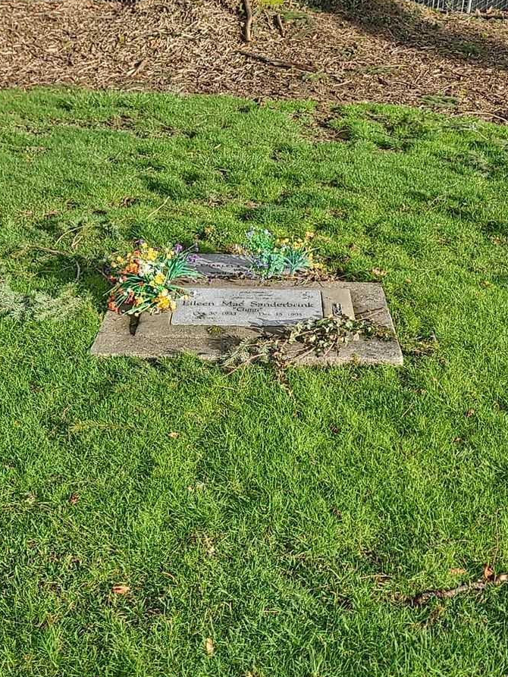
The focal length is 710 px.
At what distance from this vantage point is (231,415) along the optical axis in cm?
368

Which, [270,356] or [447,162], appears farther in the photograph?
[447,162]

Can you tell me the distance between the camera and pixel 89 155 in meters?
7.34

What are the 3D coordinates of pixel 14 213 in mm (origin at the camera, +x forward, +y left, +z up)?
(6051, 2039, 1062)

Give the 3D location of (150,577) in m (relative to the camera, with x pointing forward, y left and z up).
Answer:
(2.79, 0.41, -0.95)

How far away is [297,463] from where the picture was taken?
3.35m

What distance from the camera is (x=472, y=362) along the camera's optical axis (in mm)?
4105

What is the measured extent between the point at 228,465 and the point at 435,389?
1.26 metres

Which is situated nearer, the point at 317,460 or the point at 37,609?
the point at 37,609

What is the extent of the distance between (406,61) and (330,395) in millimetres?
7992

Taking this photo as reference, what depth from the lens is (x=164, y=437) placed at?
3.53 meters

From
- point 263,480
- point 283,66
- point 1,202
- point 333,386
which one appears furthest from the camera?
point 283,66

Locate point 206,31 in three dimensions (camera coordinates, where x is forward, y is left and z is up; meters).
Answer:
(10.90, 0.72, 4.66)

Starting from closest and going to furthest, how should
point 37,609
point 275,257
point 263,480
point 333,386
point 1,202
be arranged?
point 37,609, point 263,480, point 333,386, point 275,257, point 1,202

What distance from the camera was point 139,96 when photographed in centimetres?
910

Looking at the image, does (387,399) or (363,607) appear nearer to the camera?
(363,607)

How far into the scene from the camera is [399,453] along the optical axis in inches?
134

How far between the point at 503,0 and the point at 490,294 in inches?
482

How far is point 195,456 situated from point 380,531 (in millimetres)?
946

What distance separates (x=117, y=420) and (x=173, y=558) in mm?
985

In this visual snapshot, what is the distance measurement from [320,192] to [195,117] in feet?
8.94

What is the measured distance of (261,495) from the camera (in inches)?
125

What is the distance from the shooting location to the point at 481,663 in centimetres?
247
